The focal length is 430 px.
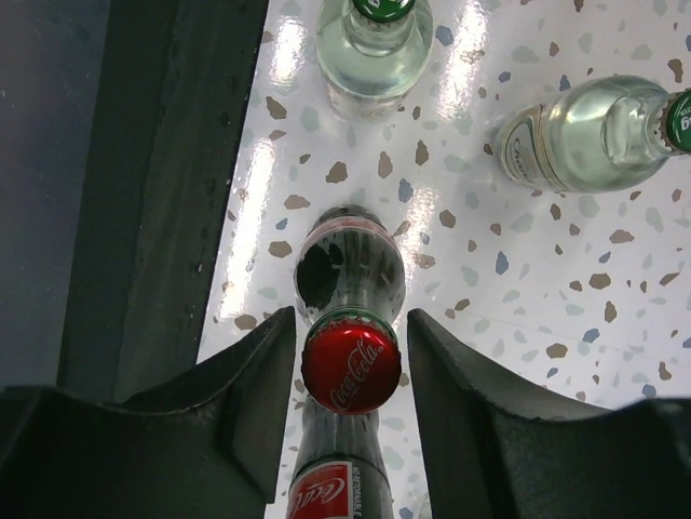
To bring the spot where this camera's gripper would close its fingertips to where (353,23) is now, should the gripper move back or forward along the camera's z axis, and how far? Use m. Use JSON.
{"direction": "forward", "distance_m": 0.032}

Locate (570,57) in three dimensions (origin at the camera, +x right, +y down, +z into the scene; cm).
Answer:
(16.9, -16.3, 32.8)

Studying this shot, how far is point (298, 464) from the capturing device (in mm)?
274

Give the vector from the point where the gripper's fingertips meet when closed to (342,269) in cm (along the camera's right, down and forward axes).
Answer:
(-0.3, -1.6, 2.8)

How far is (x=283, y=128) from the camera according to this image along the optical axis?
1.098 ft

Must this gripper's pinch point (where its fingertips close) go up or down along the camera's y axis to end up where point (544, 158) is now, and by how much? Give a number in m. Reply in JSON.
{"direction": "up", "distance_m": 0.083}

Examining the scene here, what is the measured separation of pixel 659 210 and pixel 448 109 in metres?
0.20

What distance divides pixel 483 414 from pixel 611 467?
0.089 feet

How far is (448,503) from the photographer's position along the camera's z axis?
0.276 ft

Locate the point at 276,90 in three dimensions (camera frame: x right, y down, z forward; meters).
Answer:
(-0.060, -0.136, 0.329)

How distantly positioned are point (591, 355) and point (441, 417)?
351 mm

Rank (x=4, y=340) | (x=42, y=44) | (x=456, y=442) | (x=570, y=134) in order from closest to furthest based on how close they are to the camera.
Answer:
1. (x=456, y=442)
2. (x=570, y=134)
3. (x=42, y=44)
4. (x=4, y=340)

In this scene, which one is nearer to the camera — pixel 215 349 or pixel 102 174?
pixel 102 174

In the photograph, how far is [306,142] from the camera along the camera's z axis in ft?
1.11

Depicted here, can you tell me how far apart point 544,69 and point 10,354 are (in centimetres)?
50.1

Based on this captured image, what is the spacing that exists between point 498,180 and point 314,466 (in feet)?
0.83

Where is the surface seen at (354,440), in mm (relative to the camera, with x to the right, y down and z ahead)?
(0, 114, 277)

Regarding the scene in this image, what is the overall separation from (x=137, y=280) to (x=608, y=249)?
397 mm

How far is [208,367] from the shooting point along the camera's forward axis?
0.09 m

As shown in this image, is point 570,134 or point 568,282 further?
point 568,282

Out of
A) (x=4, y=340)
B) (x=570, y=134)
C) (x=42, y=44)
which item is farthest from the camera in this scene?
(x=4, y=340)

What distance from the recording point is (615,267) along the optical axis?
36.2 cm

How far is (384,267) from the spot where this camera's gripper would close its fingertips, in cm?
4.3

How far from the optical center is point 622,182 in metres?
0.23

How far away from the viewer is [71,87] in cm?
32.0

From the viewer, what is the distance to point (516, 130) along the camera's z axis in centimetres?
29.3

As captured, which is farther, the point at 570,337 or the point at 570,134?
the point at 570,337
